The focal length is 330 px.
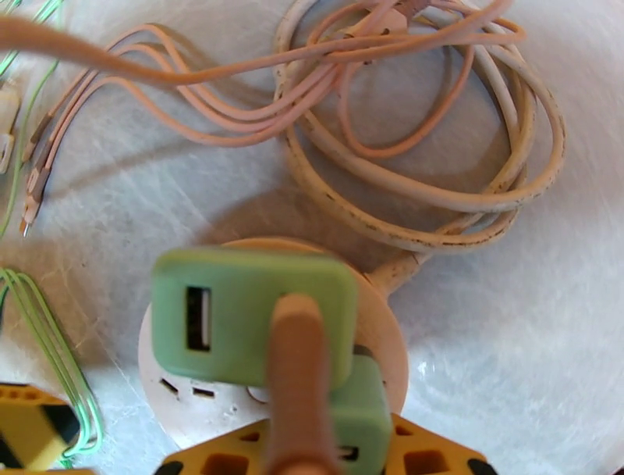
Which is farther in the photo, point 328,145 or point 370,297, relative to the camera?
point 328,145

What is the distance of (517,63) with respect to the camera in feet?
0.37

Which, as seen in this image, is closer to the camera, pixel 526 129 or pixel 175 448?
pixel 526 129

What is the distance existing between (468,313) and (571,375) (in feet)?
0.30

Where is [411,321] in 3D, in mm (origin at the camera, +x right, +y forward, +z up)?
(38, 134, -28)

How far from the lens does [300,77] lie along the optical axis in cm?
11.8

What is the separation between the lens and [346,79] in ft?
0.40

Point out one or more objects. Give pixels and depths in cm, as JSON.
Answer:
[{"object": "pink lead", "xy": [292, 367], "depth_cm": 5.5}]

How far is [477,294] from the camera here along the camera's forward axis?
0.437 ft

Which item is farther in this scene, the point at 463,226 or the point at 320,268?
the point at 463,226

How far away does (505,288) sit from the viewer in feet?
0.44

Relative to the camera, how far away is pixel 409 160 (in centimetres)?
12.7

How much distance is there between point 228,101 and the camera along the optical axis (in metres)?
0.12

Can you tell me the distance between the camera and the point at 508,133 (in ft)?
0.41

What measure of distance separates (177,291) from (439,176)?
0.11m

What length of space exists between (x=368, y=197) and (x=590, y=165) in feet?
0.43

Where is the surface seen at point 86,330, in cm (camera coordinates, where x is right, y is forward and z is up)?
(-12.5, 13.6, -4.0)

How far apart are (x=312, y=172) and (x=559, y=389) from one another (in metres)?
0.18
